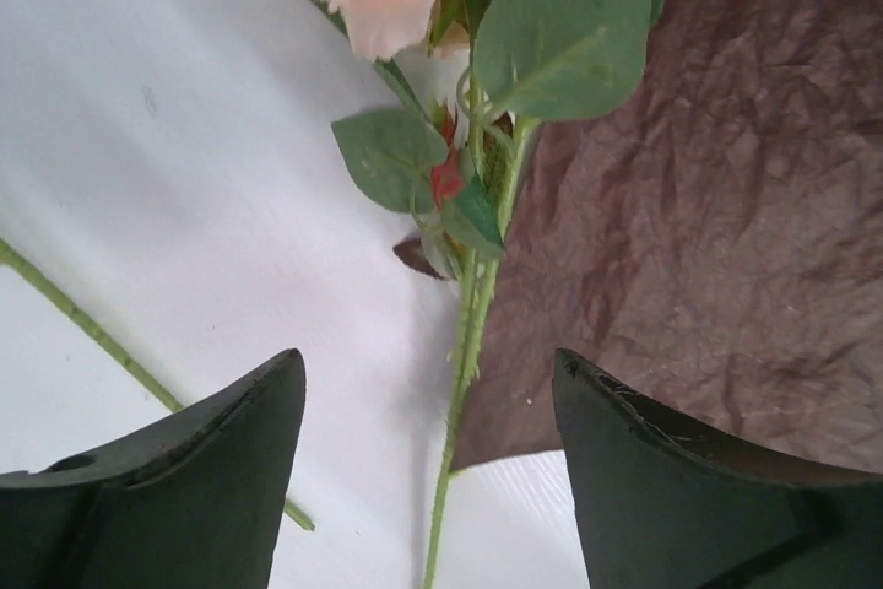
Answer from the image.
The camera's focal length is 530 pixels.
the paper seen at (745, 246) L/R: Right
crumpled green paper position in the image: No crumpled green paper in this image
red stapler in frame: No
